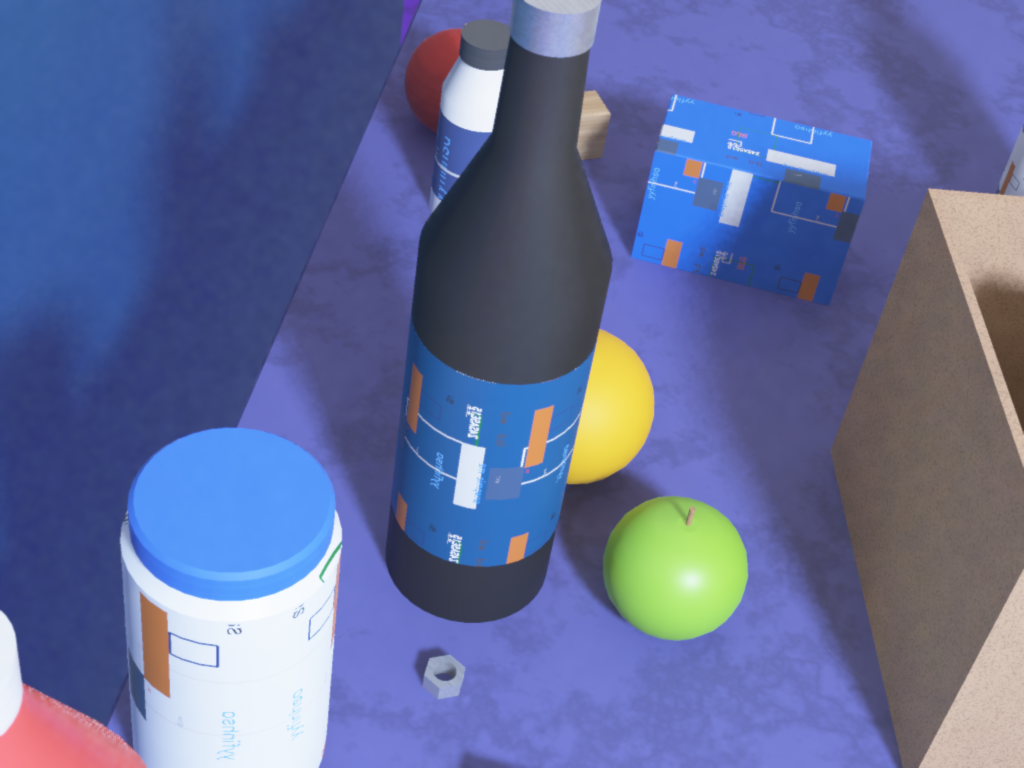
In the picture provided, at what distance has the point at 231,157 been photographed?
1326 mm

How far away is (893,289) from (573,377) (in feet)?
0.65

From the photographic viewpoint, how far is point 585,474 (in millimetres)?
779

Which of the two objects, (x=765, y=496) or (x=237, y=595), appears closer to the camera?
(x=237, y=595)

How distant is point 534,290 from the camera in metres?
0.61

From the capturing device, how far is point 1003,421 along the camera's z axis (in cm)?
63.2

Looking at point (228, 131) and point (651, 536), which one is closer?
point (651, 536)

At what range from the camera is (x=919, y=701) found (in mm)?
699

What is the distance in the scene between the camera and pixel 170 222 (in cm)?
118.8

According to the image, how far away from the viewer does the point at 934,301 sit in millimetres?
715

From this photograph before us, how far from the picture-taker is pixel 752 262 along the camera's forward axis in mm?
925

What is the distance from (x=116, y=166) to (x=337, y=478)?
34.6 cm

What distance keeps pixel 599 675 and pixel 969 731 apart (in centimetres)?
15.9

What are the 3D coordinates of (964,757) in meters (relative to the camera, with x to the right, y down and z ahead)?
(0.190, 0.157, 0.690)

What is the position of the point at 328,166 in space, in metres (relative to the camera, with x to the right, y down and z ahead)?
(-0.196, -0.232, 1.757)

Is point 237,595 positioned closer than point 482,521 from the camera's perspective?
Yes

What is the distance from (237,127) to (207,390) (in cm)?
23.6
